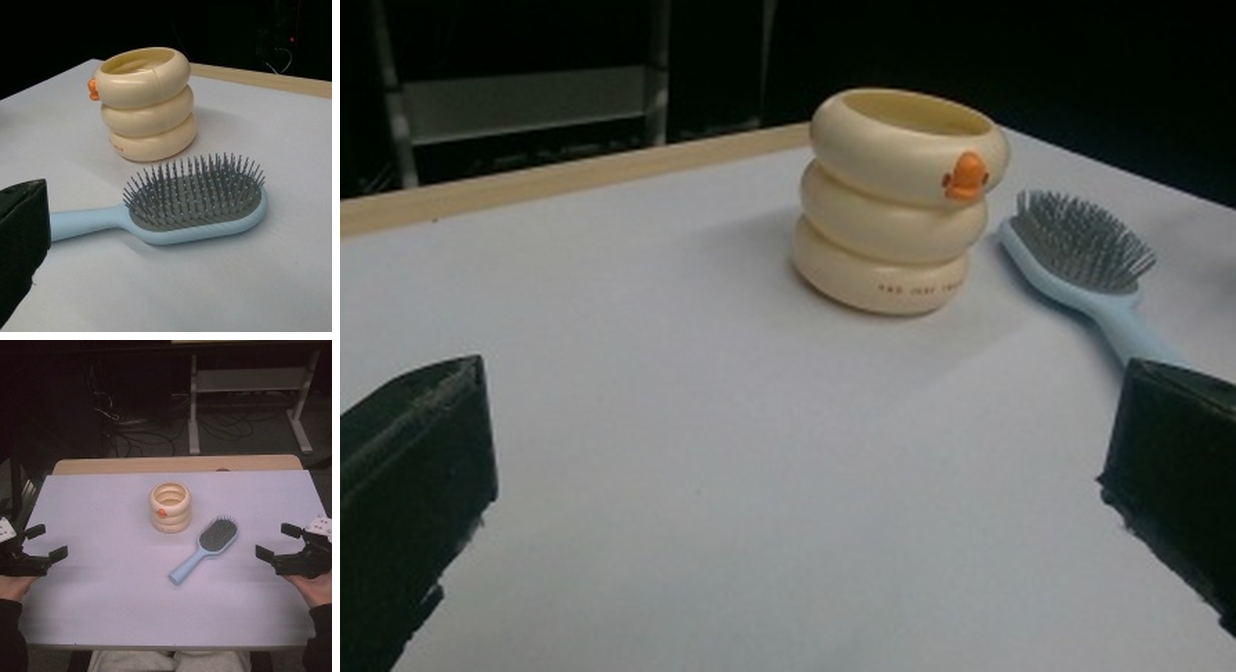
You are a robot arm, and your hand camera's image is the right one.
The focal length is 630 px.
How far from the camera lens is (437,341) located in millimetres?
274

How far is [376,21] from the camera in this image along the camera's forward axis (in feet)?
4.11

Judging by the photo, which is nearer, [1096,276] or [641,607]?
[641,607]

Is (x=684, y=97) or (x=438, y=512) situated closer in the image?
(x=438, y=512)

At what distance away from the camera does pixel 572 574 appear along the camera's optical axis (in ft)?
0.64

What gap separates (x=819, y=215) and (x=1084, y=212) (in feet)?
0.68

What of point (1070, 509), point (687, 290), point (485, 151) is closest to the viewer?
point (1070, 509)

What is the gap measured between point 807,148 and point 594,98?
4.552 ft

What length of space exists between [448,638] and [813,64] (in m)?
1.69

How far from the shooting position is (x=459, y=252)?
13.27 inches

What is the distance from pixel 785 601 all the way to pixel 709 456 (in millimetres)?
66

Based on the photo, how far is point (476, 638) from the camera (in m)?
0.17

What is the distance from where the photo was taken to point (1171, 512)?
8.0 cm

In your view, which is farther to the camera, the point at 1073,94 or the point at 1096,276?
the point at 1073,94

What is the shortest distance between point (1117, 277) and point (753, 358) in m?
0.23

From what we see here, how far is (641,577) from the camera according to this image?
0.20 m

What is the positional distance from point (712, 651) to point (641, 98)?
6.178ft

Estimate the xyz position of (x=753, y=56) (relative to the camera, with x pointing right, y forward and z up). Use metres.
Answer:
(-0.128, 2.245, 1.006)

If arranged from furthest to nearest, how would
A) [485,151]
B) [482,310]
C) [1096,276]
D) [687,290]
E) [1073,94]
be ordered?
[485,151] → [1073,94] → [1096,276] → [687,290] → [482,310]

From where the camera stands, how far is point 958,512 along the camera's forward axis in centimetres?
24.6

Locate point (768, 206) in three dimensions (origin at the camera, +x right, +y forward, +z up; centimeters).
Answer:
(-1.5, 44.9, 9.3)

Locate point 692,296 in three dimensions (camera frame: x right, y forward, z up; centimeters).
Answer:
(-5.2, 34.0, 2.2)

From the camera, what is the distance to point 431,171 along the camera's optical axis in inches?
61.27
